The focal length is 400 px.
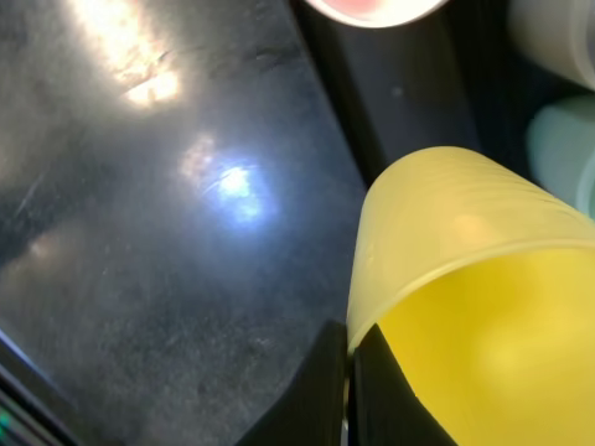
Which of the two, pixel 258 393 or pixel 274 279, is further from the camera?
pixel 258 393

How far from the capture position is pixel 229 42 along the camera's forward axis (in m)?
0.23

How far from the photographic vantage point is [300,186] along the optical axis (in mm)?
267

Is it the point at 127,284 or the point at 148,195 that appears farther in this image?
the point at 127,284

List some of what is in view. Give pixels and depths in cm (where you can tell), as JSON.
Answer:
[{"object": "yellow cup", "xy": [522, 323], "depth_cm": 11.5}, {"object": "pink cup", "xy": [367, 6]}]

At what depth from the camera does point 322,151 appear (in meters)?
0.26

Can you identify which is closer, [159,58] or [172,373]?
[159,58]

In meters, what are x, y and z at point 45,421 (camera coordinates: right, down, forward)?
(-0.213, 0.169, 0.355)

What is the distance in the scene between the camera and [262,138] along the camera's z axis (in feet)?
0.83

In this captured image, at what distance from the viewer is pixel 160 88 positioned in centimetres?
24.3

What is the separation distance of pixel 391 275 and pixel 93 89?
0.758 ft

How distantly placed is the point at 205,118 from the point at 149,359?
0.20 metres

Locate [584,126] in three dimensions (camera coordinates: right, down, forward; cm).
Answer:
(13.9, -4.7, 18.3)

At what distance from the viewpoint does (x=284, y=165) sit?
0.857 ft

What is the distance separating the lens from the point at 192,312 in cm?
31.2

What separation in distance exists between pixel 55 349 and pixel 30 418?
73 millimetres

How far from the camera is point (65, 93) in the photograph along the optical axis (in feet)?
0.80

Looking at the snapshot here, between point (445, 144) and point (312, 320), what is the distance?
163mm
